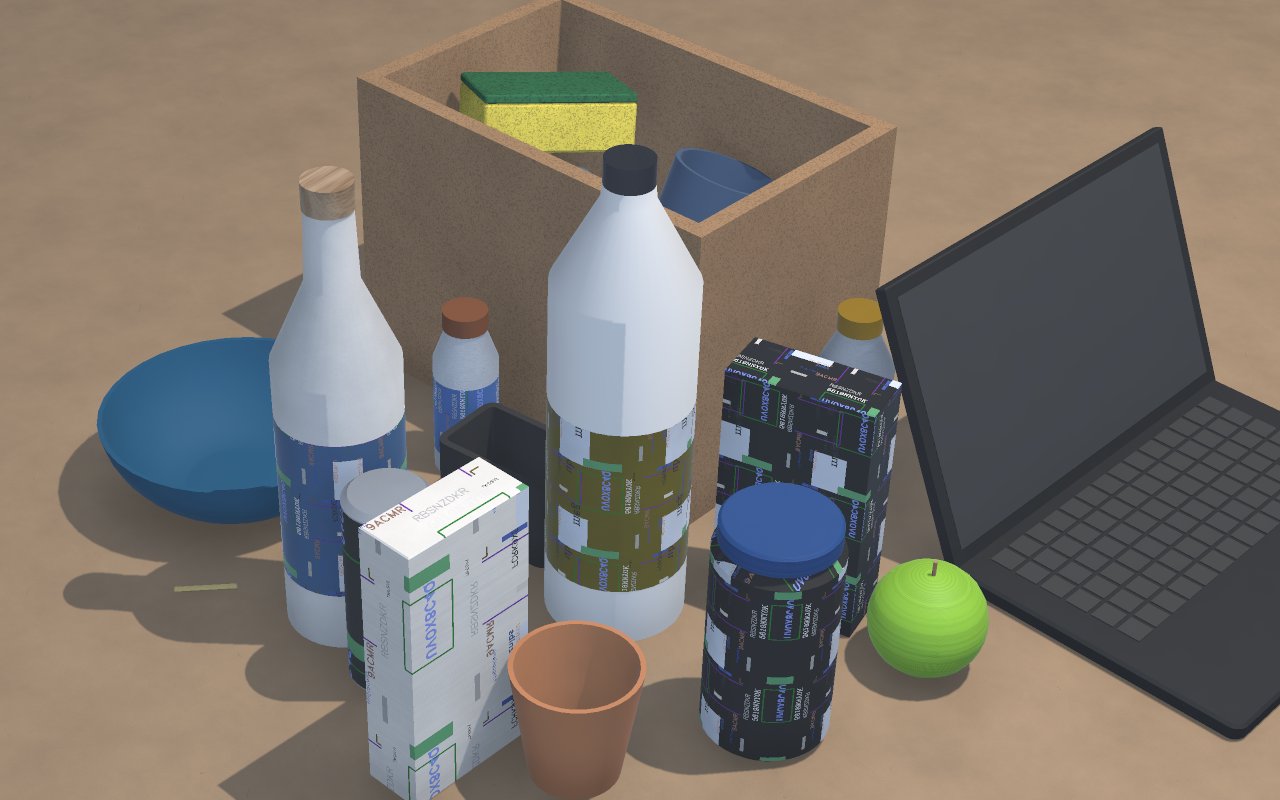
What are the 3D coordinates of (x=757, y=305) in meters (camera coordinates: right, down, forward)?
(0.074, -0.060, 1.389)

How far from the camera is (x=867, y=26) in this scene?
207.3 centimetres

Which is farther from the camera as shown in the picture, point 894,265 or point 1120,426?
point 894,265

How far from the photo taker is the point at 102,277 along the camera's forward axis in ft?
5.446

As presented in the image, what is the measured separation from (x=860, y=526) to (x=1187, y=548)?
0.821 ft

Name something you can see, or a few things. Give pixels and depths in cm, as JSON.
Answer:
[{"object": "bottle", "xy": [330, 403], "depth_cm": 122.2}, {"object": "box", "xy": [443, 627], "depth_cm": 116.3}]

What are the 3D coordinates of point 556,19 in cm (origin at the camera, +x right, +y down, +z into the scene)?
(-6.0, -27.4, 158.1)

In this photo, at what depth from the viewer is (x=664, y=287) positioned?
120.9 cm

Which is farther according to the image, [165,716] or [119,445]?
[119,445]

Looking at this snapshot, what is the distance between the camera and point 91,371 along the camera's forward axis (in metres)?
1.557

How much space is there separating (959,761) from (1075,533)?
0.730ft

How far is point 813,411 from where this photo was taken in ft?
4.174

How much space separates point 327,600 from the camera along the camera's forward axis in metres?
1.305

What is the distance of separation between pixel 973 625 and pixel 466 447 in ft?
1.155

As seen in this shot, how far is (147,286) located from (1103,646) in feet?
2.505

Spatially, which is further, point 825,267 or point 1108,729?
point 825,267

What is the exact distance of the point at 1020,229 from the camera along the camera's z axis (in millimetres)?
1419

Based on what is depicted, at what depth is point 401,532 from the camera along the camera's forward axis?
3.715ft
